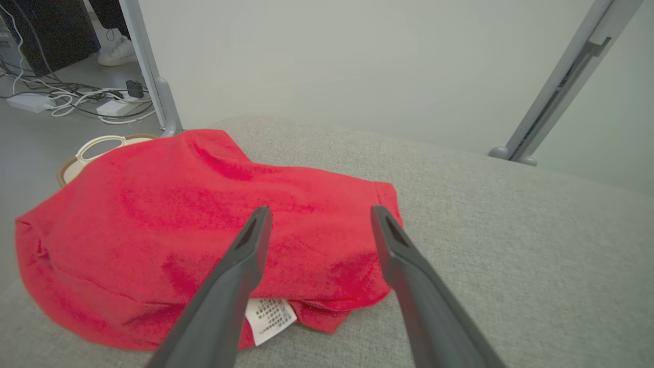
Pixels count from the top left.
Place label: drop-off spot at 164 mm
<question>Can you tell how far the spot at (x=179, y=224) is from the camera? (in mm) Leave out the unit.</question>
<answer>139</answer>
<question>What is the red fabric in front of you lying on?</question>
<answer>a grey textured surface</answer>
<question>Say the depth of the spot at pixel (x=511, y=238). (in mm) Leave out the unit.</question>
<answer>212</answer>
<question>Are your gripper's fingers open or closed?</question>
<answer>open</answer>
<question>What's the range from the camera to the power strip at (x=114, y=108)? (in mm) Leave out the unit.</question>
<answer>1041</answer>
<question>is the spot at pixel (x=93, y=229) more distant from the lens than the spot at pixel (x=604, y=219)</question>
<answer>nope</answer>
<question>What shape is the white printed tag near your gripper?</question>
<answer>roughly rectangular</answer>
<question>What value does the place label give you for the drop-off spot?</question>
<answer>164 mm</answer>
